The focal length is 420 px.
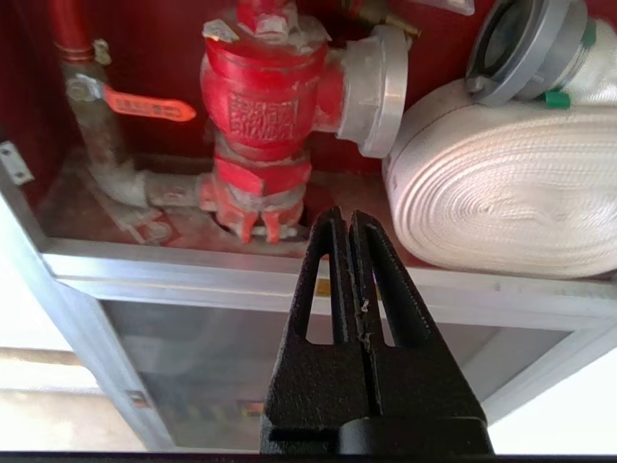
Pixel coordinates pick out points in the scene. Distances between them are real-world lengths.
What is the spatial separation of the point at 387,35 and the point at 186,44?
0.640ft

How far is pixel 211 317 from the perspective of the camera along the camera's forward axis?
0.48 meters

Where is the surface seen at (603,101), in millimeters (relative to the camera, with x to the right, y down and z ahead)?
(232, -102, 326)

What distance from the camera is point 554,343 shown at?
1.723ft

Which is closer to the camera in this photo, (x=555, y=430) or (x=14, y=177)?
(x=14, y=177)

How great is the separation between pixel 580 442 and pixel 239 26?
0.67 metres

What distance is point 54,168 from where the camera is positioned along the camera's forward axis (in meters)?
0.47

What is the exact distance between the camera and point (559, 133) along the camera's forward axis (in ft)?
1.08

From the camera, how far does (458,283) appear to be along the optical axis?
424 mm

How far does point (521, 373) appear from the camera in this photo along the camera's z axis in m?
0.60

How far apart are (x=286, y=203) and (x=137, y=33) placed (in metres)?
0.21

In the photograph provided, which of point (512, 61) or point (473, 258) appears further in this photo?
point (473, 258)

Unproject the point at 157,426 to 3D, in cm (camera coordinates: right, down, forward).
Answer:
(-30.0, 38.7, 83.1)

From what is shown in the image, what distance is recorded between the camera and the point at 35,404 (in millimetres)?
1179

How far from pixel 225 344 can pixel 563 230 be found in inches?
16.08

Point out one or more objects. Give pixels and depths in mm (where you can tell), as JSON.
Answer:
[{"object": "white hose", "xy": [542, 186], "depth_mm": 375}, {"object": "red valve", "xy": [264, 96], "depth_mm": 307}, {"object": "glass panel", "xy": [220, 360]}]

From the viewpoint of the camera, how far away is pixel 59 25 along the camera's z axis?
315 mm

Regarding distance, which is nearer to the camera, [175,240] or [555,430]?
[175,240]
